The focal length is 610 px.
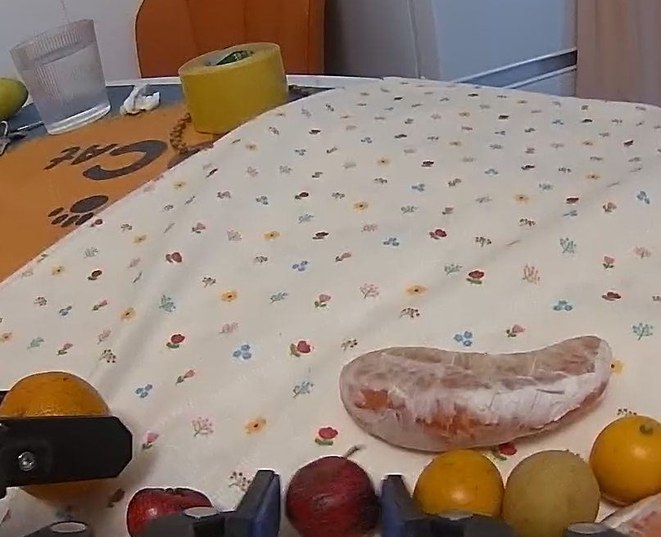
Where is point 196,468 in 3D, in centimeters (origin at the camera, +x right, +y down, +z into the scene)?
(-4.3, 6.3, 18.4)

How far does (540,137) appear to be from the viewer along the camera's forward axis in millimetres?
352

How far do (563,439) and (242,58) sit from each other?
385 mm

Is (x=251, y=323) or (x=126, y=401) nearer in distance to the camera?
(x=126, y=401)

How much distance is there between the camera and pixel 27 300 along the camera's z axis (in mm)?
285

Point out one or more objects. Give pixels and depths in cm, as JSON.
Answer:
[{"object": "yellow tape roll", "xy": [233, 83], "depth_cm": 42.7}, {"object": "orange cat mat", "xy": [12, 227], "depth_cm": 38.5}, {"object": "small dark red fruit", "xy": [333, 503], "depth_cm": 14.3}, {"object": "peeled pomelo segment", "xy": [479, 394], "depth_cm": 16.4}]

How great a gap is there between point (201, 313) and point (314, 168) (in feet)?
0.437

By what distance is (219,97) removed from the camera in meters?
0.432

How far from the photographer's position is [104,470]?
0.157 m

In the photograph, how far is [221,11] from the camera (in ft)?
3.477

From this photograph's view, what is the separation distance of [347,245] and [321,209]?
4.3 cm

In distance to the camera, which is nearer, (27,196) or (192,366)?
(192,366)

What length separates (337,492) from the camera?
144mm

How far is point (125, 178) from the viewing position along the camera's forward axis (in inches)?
16.20

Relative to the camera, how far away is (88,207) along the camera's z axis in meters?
0.381

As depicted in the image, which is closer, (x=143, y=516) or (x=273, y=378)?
(x=143, y=516)

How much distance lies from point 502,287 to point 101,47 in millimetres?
1138

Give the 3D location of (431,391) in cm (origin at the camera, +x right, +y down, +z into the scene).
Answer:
(2.9, 3.5, 16.9)
